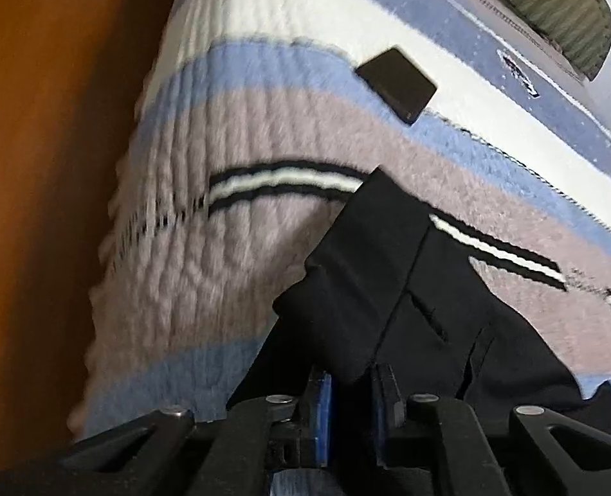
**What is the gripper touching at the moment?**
The gripper's jaws appear to be at a piece of black fabric, possibly a garment.

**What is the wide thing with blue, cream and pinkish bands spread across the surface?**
A striped blanket or bedspread

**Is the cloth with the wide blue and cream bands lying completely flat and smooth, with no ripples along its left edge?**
No, the cloth is rippled and puckered along its left side.

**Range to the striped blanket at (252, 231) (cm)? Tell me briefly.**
I'd estimate 26.7 centimeters.

